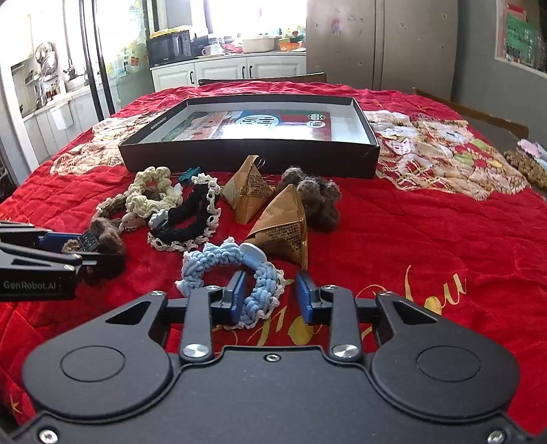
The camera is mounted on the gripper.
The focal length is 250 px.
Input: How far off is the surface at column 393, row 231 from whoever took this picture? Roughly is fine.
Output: 20 centimeters, roughly.
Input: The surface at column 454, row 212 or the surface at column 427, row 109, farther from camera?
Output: The more distant is the surface at column 427, row 109.
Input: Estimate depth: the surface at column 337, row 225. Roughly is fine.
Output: Maybe 20 centimeters.
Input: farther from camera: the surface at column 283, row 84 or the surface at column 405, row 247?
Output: That would be the surface at column 283, row 84.
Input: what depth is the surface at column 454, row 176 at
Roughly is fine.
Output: That's 27 centimeters.
